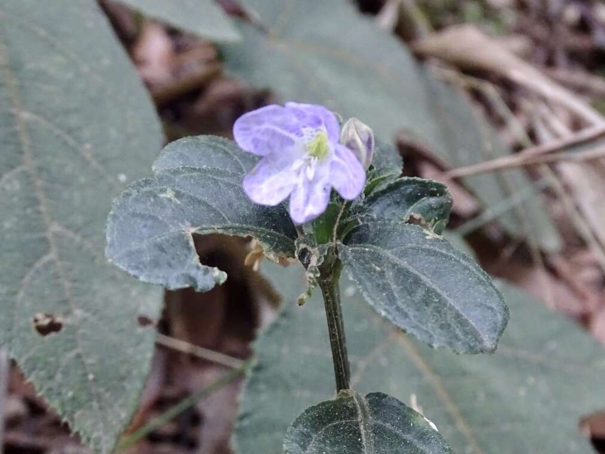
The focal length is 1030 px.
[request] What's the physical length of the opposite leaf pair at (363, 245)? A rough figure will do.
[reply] That's around 2 inches.
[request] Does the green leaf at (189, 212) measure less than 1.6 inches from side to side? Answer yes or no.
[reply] Yes.
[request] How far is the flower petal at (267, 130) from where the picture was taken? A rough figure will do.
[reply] Close to 5 inches.
